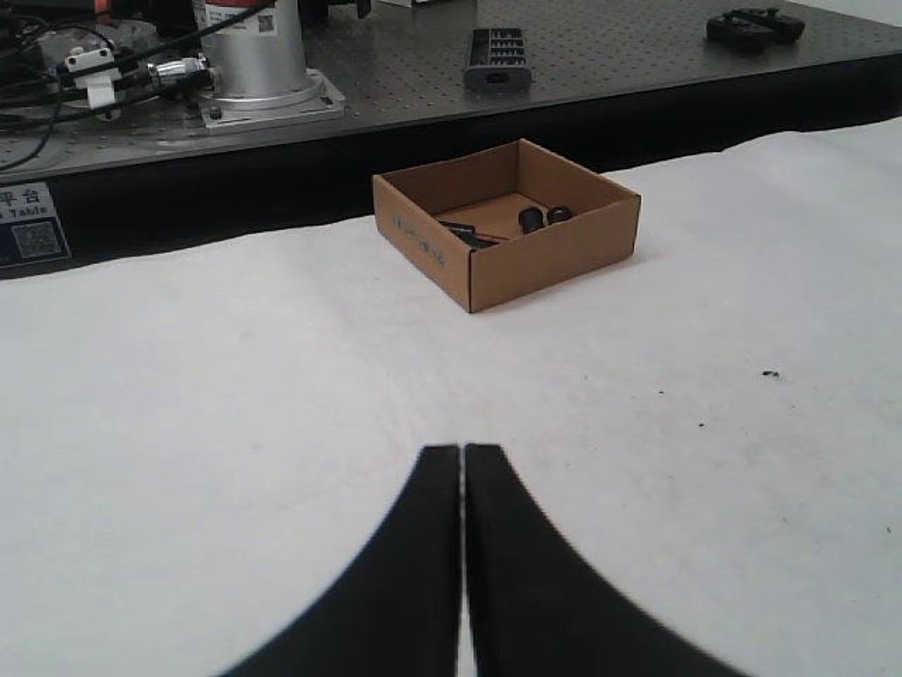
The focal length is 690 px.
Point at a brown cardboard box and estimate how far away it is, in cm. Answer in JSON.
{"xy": [484, 189], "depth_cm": 61.5}
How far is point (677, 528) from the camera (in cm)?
32.6
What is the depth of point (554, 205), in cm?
59.5
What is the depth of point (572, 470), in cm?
35.6
